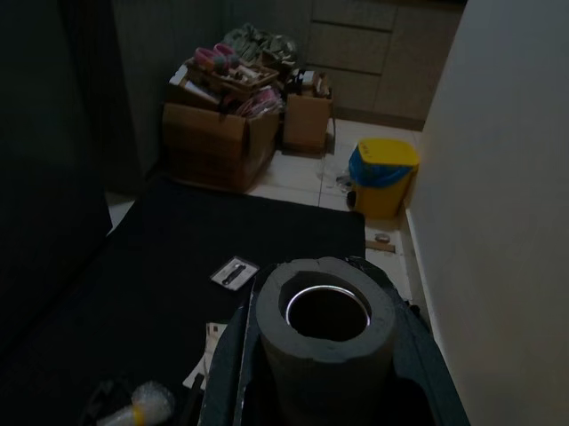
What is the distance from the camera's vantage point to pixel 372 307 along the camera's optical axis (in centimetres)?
7.0

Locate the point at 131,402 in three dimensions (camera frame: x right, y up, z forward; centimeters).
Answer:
(-36.2, -45.6, 86.4)

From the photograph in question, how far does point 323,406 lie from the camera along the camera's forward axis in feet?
0.219

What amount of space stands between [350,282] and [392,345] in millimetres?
14

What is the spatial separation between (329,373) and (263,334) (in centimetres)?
1.3

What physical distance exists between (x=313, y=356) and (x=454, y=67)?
1.390 meters

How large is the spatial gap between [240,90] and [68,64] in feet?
2.260

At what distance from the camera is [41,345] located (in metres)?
0.961

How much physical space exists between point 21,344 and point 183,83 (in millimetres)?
1077

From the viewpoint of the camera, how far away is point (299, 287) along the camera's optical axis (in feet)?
0.250

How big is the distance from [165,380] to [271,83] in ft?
4.233

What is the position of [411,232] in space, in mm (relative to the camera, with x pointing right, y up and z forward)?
(477, -78, 1348)

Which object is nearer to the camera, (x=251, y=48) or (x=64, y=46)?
(x=64, y=46)

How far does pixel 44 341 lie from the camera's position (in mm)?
971

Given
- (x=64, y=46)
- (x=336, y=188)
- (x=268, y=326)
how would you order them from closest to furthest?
1. (x=268, y=326)
2. (x=64, y=46)
3. (x=336, y=188)

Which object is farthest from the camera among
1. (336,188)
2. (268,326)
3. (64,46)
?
(336,188)

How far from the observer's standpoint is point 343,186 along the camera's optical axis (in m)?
1.732

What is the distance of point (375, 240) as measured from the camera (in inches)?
56.42

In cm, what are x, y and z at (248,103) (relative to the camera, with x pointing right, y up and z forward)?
(-14.8, 46.3, 154.9)

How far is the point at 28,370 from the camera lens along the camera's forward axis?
91.0 cm

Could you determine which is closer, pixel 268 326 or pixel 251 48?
pixel 268 326

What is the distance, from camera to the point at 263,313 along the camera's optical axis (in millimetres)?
68
